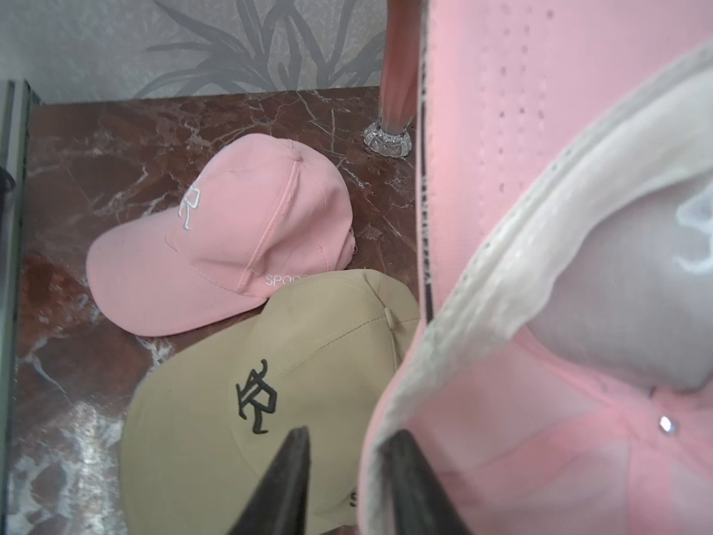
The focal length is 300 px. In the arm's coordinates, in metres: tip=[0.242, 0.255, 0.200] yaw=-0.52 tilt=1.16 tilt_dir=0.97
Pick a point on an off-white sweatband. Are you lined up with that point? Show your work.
Off-white sweatband: at (508, 278)
Spot straight below the gripper: (349, 441)
Error right in the picture ≈ 0.030 m
Error up in the picture ≈ 0.024 m
Picture right, in the arm's axes = (cos(yaw), sin(yaw)) = (cos(-0.52), sin(-0.52)) = (0.868, -0.497)
Picture up, in the arm's axes = (-sin(yaw), cos(yaw)) = (0.497, 0.868)
Move = error right × picture right + error up × picture up = 0.030 × (0.868, -0.497) + 0.024 × (0.497, 0.868) = (0.038, 0.006) m
Target = tip + move = (0.242, 0.255) + (0.038, 0.006) = (0.280, 0.261) m
Length of the move = √(0.038² + 0.006²) = 0.038 m
Lined up (within 0.02 m)? 0.038 ≥ 0.02, so no
